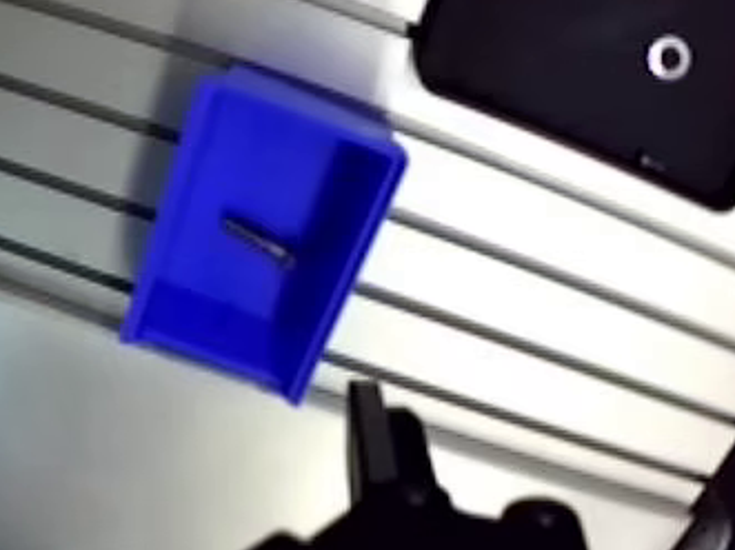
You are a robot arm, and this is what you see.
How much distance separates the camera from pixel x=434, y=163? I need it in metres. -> 0.464
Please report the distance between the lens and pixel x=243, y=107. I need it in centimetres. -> 45.1
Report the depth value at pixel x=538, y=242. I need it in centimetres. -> 48.2
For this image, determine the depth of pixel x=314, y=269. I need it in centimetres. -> 47.8
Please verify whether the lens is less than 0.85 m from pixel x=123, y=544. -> Yes.
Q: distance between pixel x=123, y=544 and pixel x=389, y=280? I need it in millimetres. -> 278
